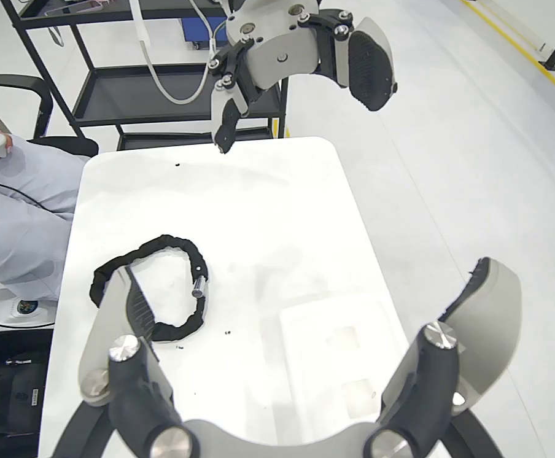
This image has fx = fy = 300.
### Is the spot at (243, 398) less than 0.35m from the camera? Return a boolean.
false

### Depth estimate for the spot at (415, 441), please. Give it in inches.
2.3in

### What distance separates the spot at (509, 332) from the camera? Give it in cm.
7.5cm

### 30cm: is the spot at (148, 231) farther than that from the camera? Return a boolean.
true

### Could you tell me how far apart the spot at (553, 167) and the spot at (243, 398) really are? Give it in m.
2.228m

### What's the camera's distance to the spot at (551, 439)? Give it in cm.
87.3cm

